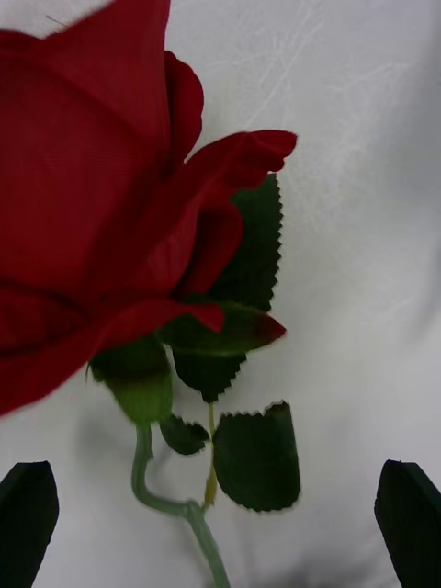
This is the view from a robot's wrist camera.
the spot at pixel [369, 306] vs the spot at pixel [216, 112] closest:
the spot at pixel [216, 112]
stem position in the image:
[141, 477]
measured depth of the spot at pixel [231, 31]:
10.0 centimetres
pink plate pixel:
pink plate not visible
